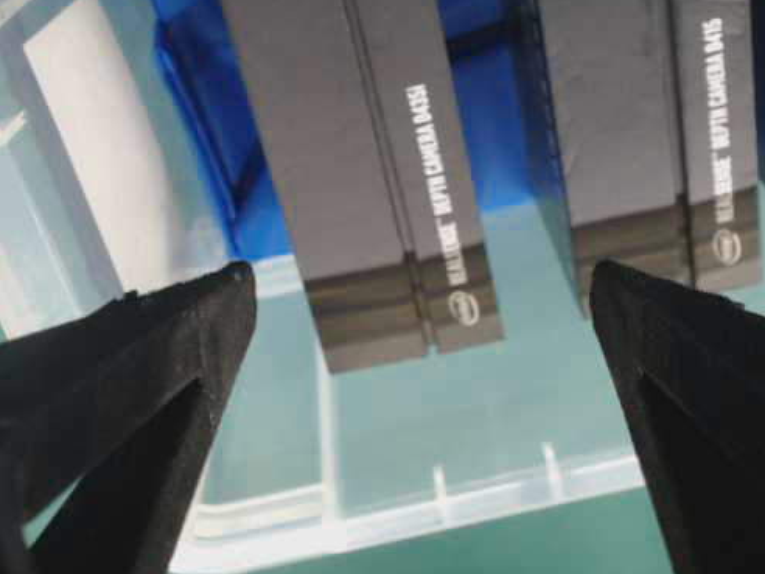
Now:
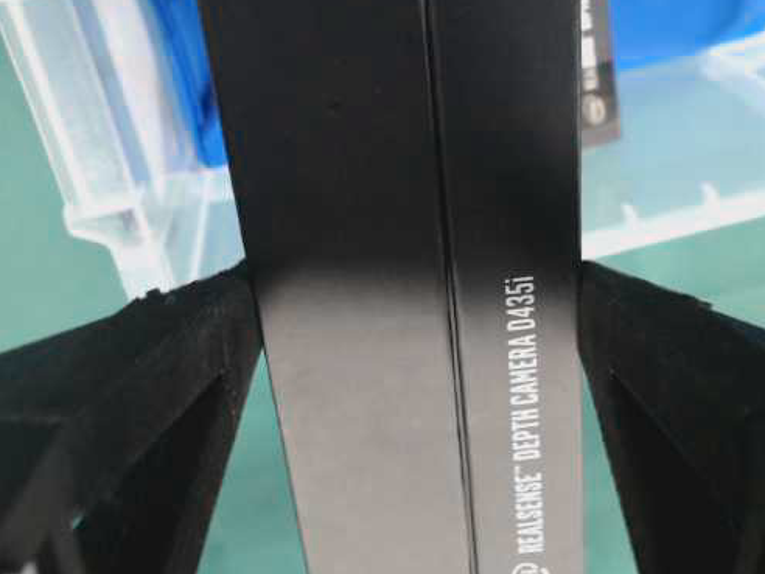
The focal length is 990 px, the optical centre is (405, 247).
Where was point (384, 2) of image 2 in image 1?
out of view
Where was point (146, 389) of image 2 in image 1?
on the gripper
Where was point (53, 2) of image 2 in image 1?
out of view
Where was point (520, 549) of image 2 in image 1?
out of view
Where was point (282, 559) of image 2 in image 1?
out of view
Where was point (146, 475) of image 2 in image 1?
on the gripper
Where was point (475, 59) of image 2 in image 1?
out of view
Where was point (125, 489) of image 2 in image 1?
on the gripper
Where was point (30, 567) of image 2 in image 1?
on the gripper
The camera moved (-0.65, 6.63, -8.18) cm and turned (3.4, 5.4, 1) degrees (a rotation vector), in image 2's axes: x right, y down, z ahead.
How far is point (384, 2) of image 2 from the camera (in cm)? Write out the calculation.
Same point in image 1: out of view, so can't triangulate
Estimated depth ≈ 13.3 cm
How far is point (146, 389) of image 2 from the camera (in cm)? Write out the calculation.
Same point in image 1: it moves with the camera, so can't triangulate
Estimated depth ≈ 11.1 cm
